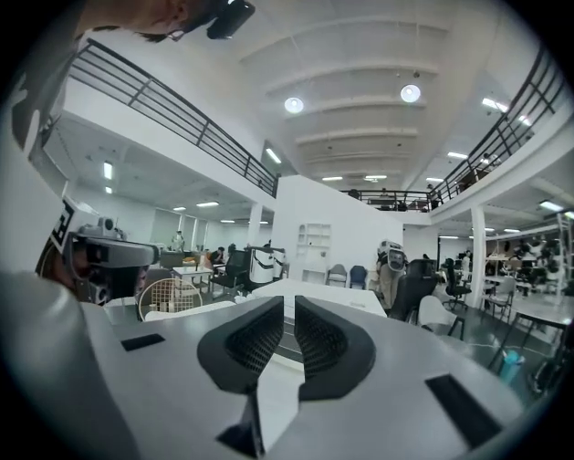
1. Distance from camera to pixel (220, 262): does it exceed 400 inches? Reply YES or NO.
NO
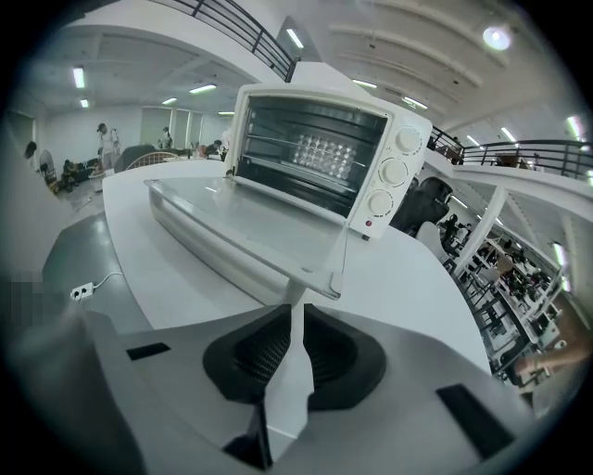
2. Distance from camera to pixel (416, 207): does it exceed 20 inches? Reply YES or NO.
YES
